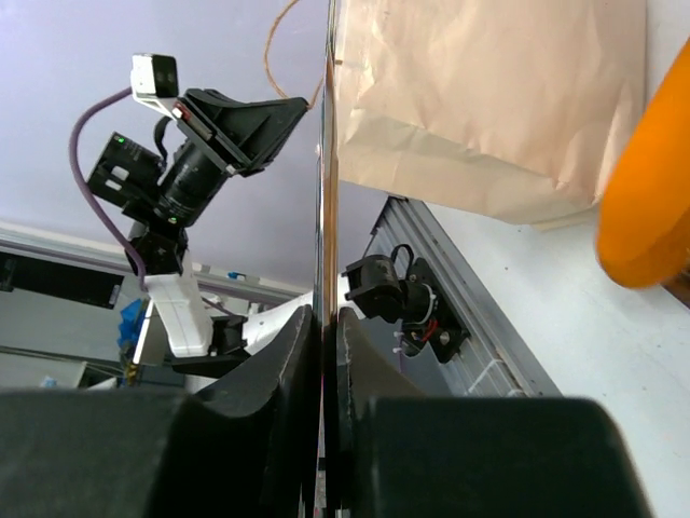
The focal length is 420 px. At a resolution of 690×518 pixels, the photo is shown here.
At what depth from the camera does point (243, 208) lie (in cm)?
85.5

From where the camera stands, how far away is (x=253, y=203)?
2.796ft

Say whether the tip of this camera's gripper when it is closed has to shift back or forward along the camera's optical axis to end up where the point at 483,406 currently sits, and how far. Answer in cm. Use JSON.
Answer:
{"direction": "back", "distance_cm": 11.6}

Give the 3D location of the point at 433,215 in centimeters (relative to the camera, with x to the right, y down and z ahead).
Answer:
(15.7, -8.9, 74.8)

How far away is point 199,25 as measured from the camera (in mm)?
660

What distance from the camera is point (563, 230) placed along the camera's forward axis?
482 millimetres

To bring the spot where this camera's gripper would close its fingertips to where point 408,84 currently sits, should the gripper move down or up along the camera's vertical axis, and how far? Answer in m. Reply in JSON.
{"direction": "up", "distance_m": 0.156}

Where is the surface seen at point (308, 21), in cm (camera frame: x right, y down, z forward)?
(-6.0, -40.2, 69.0)

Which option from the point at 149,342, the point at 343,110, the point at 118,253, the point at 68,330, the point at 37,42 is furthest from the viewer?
the point at 68,330

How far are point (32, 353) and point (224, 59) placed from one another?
3179 millimetres

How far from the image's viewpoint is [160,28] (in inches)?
25.70

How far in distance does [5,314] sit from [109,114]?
3197 mm

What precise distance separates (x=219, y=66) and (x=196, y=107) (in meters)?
0.331

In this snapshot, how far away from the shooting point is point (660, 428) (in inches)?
1.28

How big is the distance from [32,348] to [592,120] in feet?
11.995

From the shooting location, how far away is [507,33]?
342mm

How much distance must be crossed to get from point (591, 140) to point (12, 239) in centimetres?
93.6

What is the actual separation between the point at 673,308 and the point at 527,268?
0.175 metres

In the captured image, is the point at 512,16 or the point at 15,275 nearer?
the point at 512,16

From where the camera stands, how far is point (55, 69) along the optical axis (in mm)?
657

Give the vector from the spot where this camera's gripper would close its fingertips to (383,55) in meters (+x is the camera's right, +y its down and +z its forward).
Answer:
(0.035, -0.177, 0.172)

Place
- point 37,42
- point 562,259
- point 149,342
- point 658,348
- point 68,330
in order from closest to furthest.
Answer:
point 658,348
point 562,259
point 37,42
point 149,342
point 68,330

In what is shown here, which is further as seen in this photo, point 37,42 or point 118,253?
point 118,253

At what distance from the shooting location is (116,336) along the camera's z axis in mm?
3253

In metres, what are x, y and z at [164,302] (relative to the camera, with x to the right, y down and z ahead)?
(-0.247, 0.051, 0.574)

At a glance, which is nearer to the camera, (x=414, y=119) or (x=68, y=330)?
(x=414, y=119)

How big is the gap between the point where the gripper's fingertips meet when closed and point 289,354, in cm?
5.4
